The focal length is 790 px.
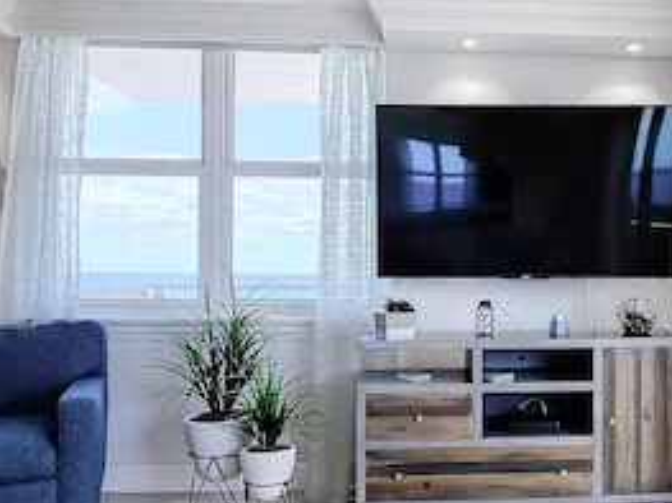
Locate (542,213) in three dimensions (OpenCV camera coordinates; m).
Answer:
(1.03, -0.19, 3.79)

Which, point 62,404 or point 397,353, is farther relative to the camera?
point 397,353

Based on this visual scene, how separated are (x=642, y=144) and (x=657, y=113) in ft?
0.55

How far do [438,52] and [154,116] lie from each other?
1532mm

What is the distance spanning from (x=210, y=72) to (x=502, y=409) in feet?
7.65

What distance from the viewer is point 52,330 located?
393 cm

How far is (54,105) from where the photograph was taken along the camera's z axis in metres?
4.34

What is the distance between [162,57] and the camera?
14.7 feet

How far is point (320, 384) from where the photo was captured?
4.04m

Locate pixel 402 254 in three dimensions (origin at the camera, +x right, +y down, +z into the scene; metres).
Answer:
(0.35, 0.02, 3.94)

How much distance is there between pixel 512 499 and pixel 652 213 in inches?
61.1

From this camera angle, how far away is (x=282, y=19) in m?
4.16

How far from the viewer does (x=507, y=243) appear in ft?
12.6

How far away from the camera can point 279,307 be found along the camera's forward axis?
14.0ft

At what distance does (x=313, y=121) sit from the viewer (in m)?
4.35

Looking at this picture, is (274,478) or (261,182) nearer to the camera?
(274,478)

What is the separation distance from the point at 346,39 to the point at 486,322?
1624 mm

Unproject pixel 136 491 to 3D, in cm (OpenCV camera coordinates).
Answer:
(-99, 125, 431)

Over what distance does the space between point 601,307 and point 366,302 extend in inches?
48.7

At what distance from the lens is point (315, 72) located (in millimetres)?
4348
